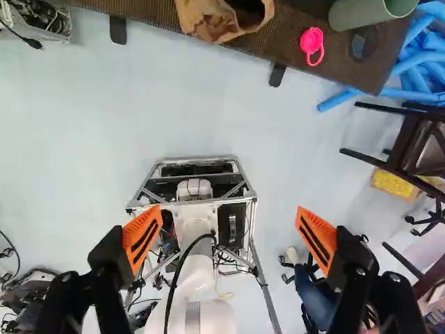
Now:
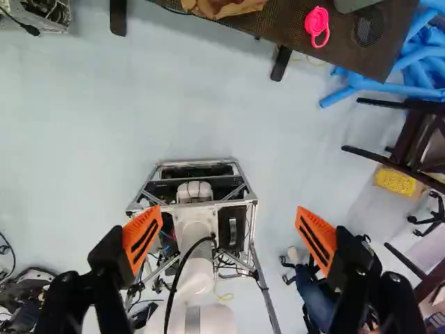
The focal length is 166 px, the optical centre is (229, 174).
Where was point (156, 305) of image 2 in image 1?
[157, 303]
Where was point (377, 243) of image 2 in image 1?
[375, 243]
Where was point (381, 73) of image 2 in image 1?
[374, 88]
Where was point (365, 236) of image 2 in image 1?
[363, 236]
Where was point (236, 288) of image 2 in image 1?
[236, 284]
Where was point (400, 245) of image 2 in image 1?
[397, 244]
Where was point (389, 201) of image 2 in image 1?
[387, 202]
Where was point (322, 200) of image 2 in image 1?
[320, 201]
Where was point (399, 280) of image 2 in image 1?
on the gripper
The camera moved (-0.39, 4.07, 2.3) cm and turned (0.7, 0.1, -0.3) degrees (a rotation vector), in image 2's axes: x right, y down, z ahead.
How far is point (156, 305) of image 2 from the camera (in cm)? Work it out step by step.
In image 1: (157, 303)
Lens distortion: small
With the camera's turn undone = (157, 303) rotated by (-0.7, -0.1, 0.3) degrees = (155, 306)
Parallax in x = 155 - 156 = -1 px, too small to triangulate
Depth: about 191.9 cm
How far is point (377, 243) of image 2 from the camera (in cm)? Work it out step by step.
In image 1: (375, 243)
Lens distortion: small
With the camera's turn undone = (375, 243) rotated by (-0.7, -0.1, 0.3) degrees = (375, 246)
Parallax in y = 246 - 243 = 3 px, too small to triangulate
Depth: about 205.7 cm
